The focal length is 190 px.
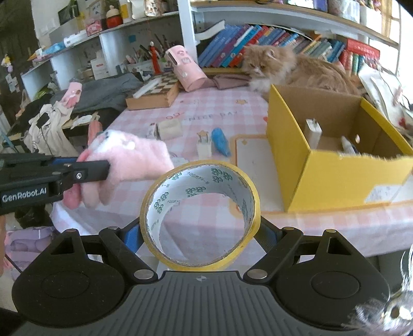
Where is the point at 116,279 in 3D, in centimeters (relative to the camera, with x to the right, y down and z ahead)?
(-2.6, 3.4, 5.1)

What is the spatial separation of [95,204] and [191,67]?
0.55 metres

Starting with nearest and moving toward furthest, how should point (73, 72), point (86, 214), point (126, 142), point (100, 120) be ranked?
point (126, 142)
point (86, 214)
point (100, 120)
point (73, 72)

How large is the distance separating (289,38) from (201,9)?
0.36 m

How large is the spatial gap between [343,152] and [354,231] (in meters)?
0.20

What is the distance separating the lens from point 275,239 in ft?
0.29

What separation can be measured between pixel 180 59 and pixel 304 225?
1.940 feet

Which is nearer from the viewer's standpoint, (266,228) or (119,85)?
(266,228)

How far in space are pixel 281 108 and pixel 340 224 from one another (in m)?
0.20

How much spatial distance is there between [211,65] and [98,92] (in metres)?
0.46

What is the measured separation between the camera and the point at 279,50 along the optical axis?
49.8 centimetres

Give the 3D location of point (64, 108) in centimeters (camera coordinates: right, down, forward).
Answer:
(-55.8, -26.1, 61.9)

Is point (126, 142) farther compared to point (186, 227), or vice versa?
point (186, 227)

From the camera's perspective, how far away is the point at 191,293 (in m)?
0.05

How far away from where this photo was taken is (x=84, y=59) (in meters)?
0.91

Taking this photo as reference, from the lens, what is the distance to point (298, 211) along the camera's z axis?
0.26 metres

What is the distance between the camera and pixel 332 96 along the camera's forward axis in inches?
12.42

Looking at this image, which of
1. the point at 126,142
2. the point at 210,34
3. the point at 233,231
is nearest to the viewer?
the point at 126,142

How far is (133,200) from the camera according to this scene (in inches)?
12.23

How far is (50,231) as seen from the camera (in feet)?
2.77

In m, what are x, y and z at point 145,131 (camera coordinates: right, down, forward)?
(-0.135, -0.103, 0.467)

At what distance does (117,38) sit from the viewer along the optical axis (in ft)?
2.44

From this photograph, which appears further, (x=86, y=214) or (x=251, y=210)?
(x=86, y=214)
